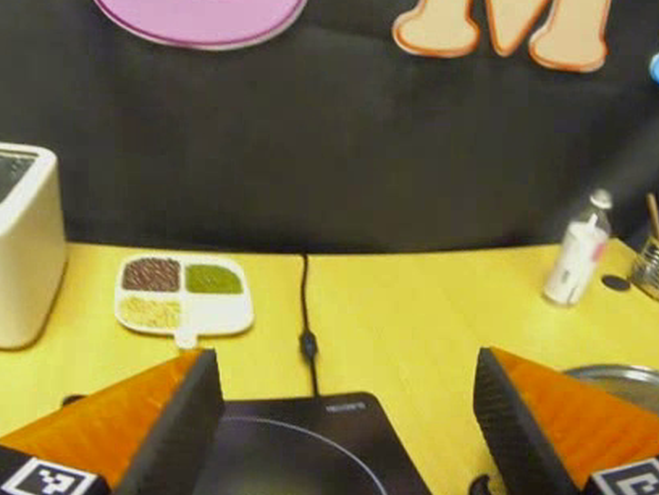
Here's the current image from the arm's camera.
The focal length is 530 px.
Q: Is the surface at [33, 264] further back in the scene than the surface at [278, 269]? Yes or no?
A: no
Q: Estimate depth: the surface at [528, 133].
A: 0.675m
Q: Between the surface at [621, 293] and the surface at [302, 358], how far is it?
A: 0.505m
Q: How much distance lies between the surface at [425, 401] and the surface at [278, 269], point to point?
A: 0.279m
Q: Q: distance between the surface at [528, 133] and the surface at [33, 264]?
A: 0.649m
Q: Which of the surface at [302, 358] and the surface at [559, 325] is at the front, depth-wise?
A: the surface at [302, 358]
